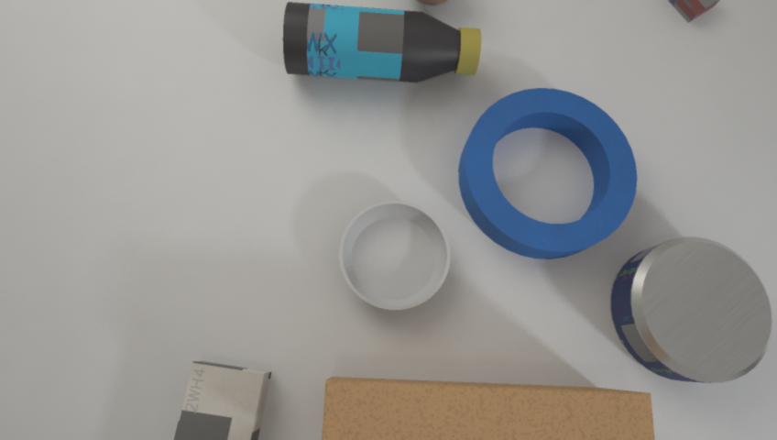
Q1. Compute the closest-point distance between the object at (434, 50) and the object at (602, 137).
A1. 25 mm

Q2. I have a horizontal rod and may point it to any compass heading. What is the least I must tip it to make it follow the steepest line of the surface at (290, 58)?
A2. 65°

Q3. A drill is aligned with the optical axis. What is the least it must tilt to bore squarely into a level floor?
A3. 16°

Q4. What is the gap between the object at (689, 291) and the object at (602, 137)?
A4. 22 mm

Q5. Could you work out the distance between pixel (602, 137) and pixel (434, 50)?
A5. 123 mm

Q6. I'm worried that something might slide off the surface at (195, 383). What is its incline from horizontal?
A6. 0°

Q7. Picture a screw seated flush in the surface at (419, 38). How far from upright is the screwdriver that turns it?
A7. 20°

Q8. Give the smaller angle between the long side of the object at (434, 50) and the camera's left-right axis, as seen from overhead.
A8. 3°

